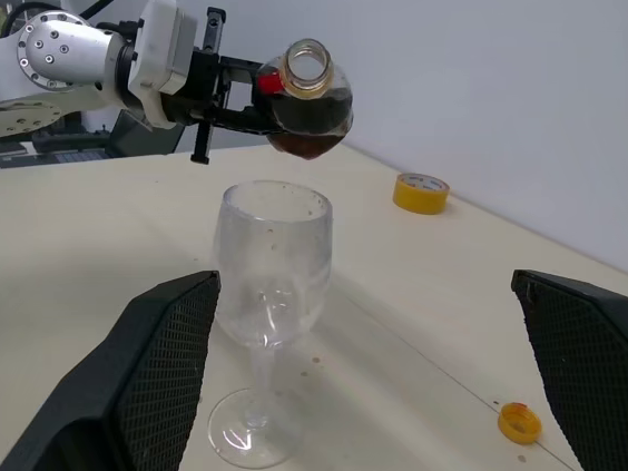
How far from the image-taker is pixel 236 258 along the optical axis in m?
0.231

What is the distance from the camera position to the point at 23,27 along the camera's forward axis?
0.297m

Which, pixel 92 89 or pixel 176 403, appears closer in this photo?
pixel 176 403

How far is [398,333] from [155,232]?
1.000ft

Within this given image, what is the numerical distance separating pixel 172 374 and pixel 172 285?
1.9 cm

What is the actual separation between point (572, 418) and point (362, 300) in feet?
1.265

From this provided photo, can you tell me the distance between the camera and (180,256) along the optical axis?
488mm

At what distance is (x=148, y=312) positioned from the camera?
7.4 centimetres

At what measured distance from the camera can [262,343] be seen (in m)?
0.248

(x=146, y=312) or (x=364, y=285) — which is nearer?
(x=146, y=312)

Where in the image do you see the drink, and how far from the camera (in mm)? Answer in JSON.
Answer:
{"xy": [305, 118], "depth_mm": 288}

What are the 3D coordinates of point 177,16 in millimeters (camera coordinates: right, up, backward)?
(-83, 133, -270)

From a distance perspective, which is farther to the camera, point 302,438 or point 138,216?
point 138,216

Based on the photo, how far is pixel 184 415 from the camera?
0.257 feet

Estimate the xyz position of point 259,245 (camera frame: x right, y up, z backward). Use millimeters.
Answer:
(-27, -5, -224)

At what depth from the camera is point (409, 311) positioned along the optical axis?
454 millimetres

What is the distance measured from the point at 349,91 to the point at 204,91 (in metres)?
0.098

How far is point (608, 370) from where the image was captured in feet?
0.225
